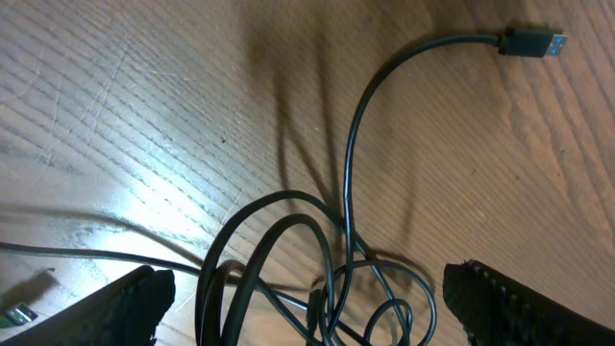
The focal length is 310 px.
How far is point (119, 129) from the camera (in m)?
0.162
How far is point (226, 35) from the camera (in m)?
0.155
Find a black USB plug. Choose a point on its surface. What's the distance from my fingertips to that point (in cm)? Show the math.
Where the fingertips would meet: pixel (306, 283), depth ≈ 9.5 cm
Black USB plug: pixel (534, 43), depth ≈ 18.6 cm
Ahead = object depth − fingertip depth = 18.6 − 9.5 = 9.1 cm
Right of the fingertips ≈ 13.7 cm
Down from the fingertips ≈ -11.2 cm
Distance = √(ahead² + right² + down²) = √(9.1² + 13.7² + (-11.2)²) = 19.9 cm
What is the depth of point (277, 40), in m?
0.160
